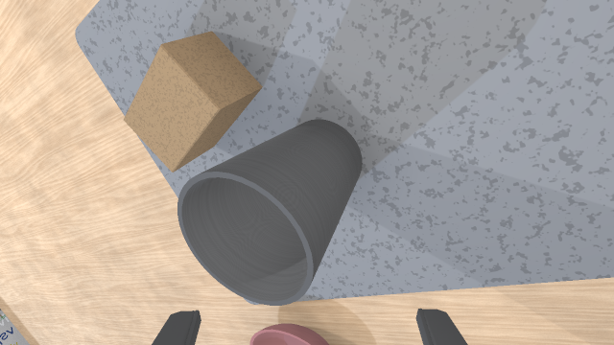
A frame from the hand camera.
The straight-line distance between the cup at (255, 227) and the box at (190, 98) is 3.5 inches.
The point at (510, 43) is at a depth of 7.3 inches.
Taking depth into account, the point at (510, 43) and the point at (537, 133) are 1.9 inches apart.
From where the picture was taken, the box at (190, 98) is about 9.0 inches away.
The scene depth at the point at (574, 182) is 7.9 inches.
The point at (94, 184) appears at a camera distance of 16.7 inches.
The point at (537, 133) and the cup at (255, 227) differ in depth, and the closer of them is the point at (537, 133).
